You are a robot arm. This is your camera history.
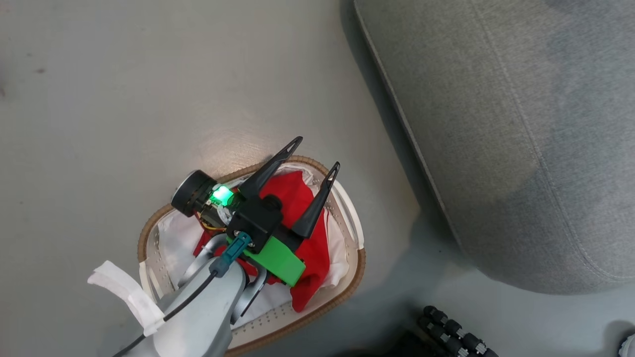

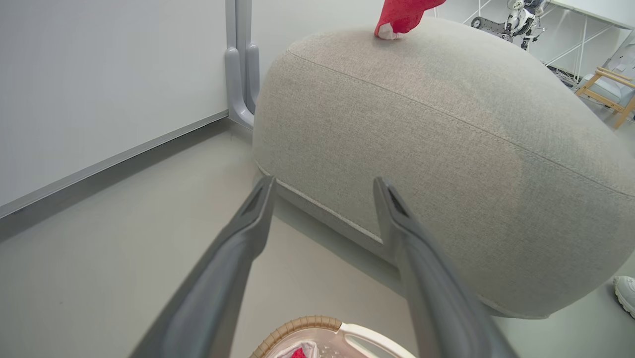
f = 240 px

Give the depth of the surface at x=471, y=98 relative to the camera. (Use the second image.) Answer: 11.4 inches.
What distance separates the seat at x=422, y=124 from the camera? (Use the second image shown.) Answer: 11.3 inches.
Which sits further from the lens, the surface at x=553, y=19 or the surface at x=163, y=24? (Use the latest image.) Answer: The surface at x=553, y=19.
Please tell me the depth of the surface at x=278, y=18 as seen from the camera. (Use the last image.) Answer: 25.7 inches.
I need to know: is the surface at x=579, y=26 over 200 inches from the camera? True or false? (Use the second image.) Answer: False.
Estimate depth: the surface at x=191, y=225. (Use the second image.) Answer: 18.2 inches.
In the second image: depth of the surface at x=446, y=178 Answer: 11.3 inches.
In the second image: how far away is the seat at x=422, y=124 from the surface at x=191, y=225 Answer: 17.2 inches.
